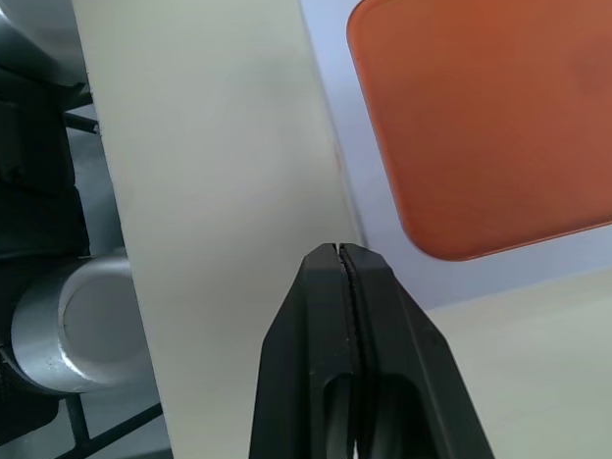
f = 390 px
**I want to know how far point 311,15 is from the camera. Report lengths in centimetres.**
I'd estimate 13.0 cm.

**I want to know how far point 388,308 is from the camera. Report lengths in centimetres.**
I'd estimate 6.7 cm.

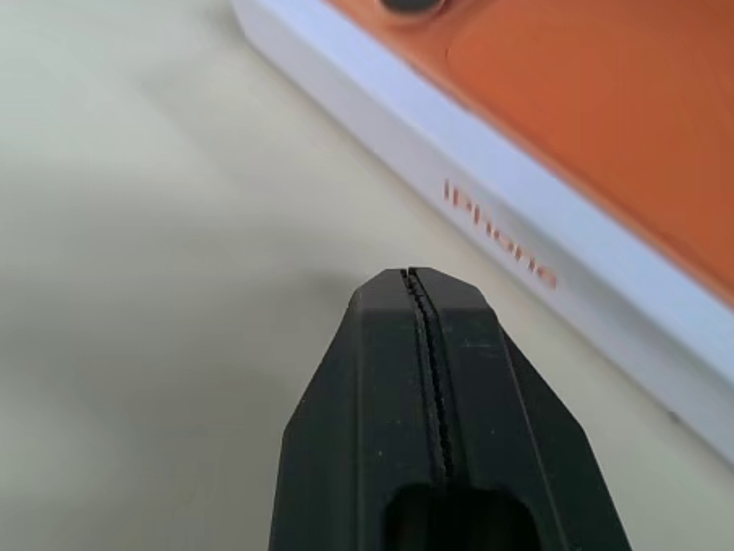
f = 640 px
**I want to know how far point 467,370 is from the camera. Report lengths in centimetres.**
I'd estimate 6.8 cm.

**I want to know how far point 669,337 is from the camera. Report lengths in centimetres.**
I'd estimate 10.3 cm.

